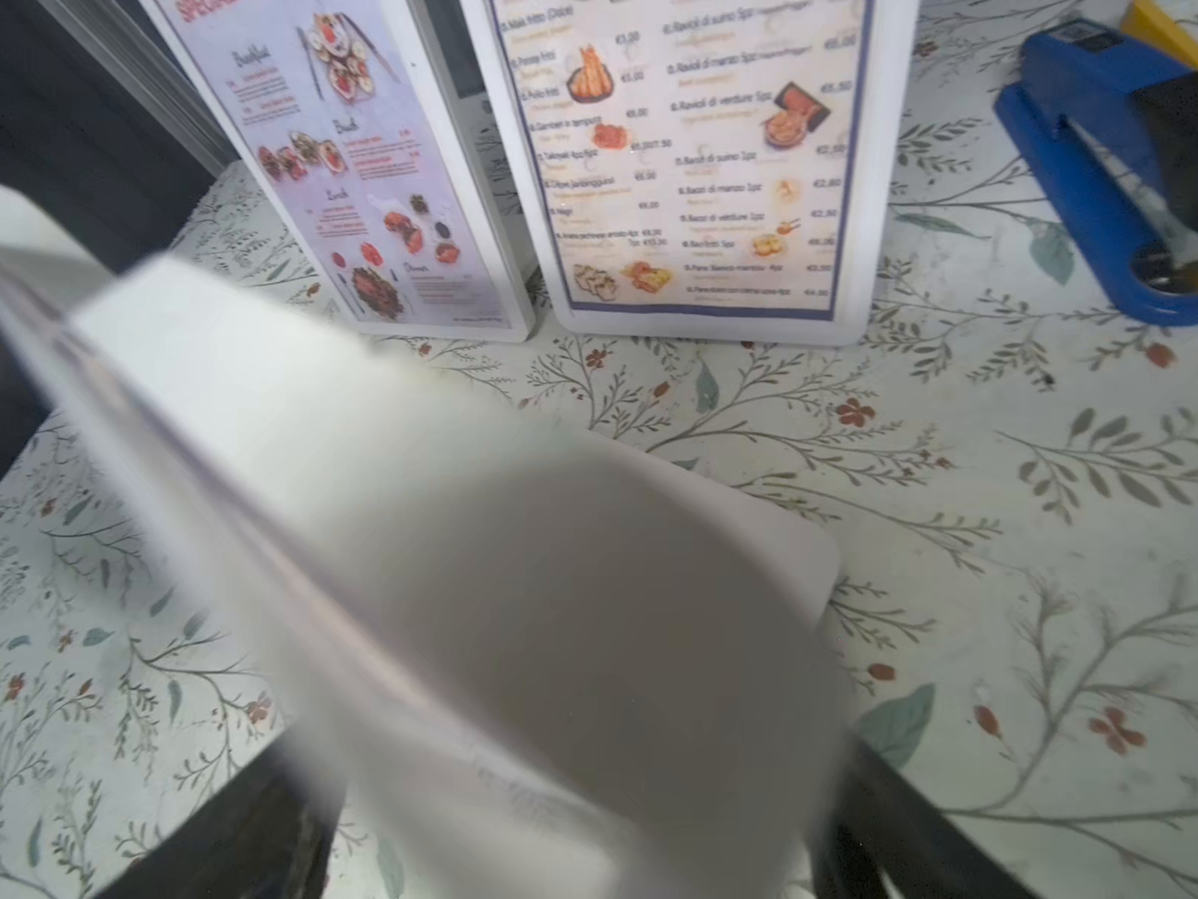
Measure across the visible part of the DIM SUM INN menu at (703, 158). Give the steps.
Actual span ≈ 13.9 cm
Opposite edges: (534, 158), (848, 158)
Span in the image = 848 - 534 = 314 px
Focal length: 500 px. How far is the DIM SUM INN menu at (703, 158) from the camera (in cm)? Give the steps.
Distance from the camera = focal length * actual span / span in the image = 500 * 13.9 / 314 = 22.1 cm
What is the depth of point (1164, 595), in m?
0.168
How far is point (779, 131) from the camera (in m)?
0.199
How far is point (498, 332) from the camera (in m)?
0.331
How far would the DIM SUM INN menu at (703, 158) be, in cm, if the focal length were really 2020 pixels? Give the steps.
Distance from the camera = focal length * actual span / span in the image = 2020 * 13.9 / 314 = 89.4 cm
